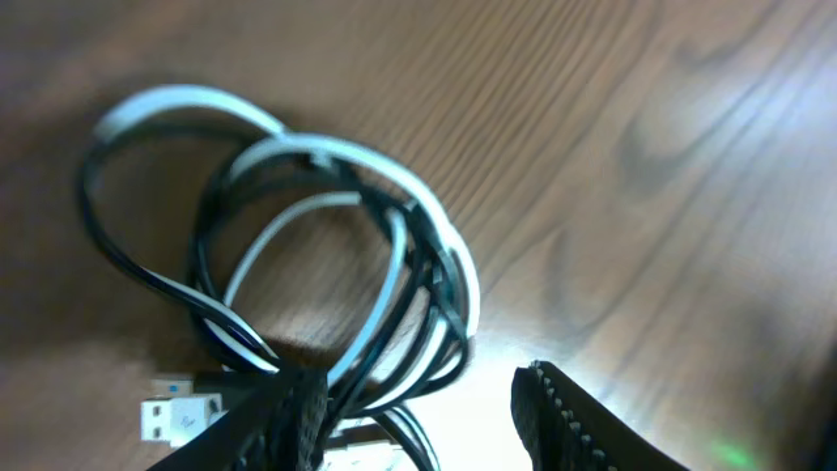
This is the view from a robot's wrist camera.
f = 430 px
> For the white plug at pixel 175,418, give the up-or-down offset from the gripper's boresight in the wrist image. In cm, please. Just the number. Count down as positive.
5.0
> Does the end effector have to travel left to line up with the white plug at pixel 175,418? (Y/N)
Y
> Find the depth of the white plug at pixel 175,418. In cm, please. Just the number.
14.7
